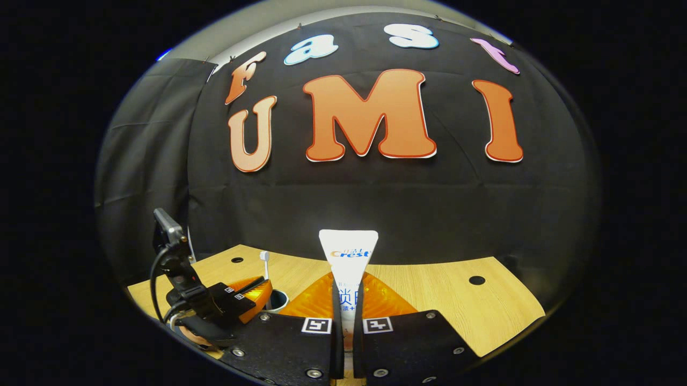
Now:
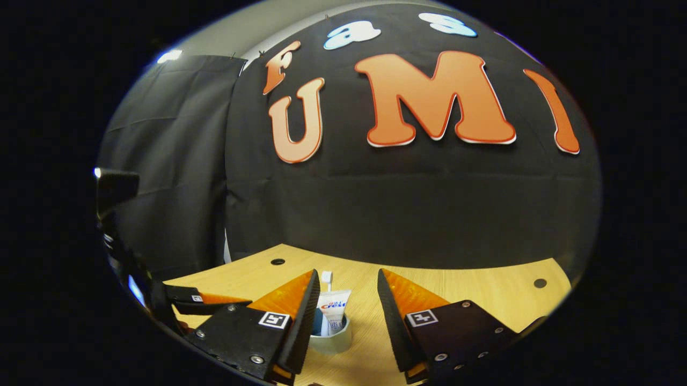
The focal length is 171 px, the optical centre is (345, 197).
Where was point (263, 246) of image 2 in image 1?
[224, 246]
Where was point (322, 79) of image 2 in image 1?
[275, 97]
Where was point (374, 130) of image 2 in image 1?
[312, 147]
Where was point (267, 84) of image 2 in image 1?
[229, 95]
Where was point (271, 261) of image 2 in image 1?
[232, 260]
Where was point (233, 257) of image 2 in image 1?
[197, 257]
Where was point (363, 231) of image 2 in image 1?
[305, 231]
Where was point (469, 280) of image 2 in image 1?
[402, 275]
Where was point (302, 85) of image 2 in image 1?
[258, 101]
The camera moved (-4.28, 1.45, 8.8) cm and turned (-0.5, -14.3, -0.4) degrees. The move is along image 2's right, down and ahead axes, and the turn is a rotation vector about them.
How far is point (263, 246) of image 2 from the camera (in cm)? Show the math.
In image 1: (224, 246)
Lens distortion: too large to triangulate
Depth by eye ≈ 69.3 cm
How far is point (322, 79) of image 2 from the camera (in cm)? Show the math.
In image 1: (275, 97)
Lens distortion: too large to triangulate
Depth by eye ≈ 38.3 cm
